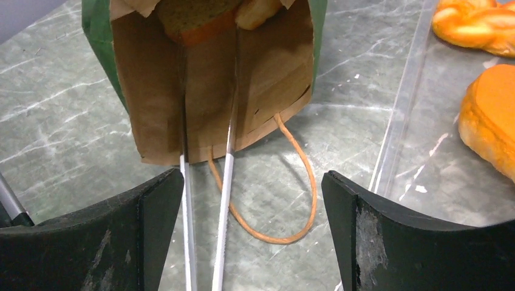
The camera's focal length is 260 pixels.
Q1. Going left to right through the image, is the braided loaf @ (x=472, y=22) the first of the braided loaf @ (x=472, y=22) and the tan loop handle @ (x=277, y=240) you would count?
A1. No

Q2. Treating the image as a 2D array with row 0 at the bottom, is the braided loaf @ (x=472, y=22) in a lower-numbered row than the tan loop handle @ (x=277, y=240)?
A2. No

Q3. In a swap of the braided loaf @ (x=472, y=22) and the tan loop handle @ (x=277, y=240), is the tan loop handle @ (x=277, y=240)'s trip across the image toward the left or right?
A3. Right

